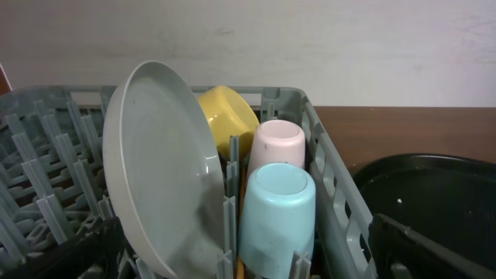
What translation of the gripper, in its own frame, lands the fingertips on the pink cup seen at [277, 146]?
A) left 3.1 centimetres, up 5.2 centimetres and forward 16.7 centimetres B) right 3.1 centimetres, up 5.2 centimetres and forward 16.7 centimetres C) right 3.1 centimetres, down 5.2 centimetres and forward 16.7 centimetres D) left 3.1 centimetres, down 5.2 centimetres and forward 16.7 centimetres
C
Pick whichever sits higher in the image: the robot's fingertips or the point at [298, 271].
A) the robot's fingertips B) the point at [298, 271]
A
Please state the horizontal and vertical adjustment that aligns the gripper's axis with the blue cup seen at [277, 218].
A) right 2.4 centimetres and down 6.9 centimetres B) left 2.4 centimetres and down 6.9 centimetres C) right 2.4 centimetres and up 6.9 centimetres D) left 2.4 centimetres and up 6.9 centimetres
A
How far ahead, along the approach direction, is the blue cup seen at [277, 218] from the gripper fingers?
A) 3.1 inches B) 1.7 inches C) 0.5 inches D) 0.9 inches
A
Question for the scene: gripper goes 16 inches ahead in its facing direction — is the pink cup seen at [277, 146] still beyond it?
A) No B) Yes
A
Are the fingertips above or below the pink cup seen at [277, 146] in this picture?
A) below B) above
A
